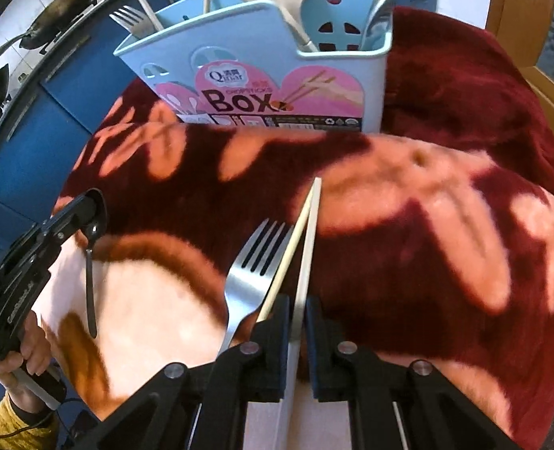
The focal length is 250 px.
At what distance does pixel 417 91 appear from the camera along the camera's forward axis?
162 mm

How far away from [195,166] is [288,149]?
0.072 m

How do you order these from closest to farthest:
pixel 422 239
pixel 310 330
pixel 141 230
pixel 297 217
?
pixel 310 330, pixel 422 239, pixel 297 217, pixel 141 230

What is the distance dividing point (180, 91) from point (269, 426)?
22.6cm

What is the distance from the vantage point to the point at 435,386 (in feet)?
0.158

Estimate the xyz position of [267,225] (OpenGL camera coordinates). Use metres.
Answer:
(-0.005, 0.000, -0.141)

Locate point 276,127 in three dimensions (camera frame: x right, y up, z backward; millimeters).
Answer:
(-1, 72, -172)

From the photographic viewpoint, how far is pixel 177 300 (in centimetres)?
14.0

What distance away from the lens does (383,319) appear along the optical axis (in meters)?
0.106

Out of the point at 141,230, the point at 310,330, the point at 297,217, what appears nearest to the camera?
the point at 310,330

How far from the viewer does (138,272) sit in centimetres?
15.7

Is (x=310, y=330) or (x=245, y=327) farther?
(x=245, y=327)

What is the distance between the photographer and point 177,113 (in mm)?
196

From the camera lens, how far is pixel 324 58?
0.104 metres

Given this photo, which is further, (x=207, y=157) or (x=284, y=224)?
(x=207, y=157)

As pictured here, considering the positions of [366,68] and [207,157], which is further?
[207,157]

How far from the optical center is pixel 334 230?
0.130m

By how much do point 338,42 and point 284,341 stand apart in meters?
0.189

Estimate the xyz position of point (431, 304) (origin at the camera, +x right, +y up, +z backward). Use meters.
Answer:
(0.077, -0.039, -0.101)

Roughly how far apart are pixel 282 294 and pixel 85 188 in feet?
0.892

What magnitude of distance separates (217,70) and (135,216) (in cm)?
12.8

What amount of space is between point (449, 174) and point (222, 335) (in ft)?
0.536

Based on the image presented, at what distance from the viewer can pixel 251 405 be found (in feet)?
0.346
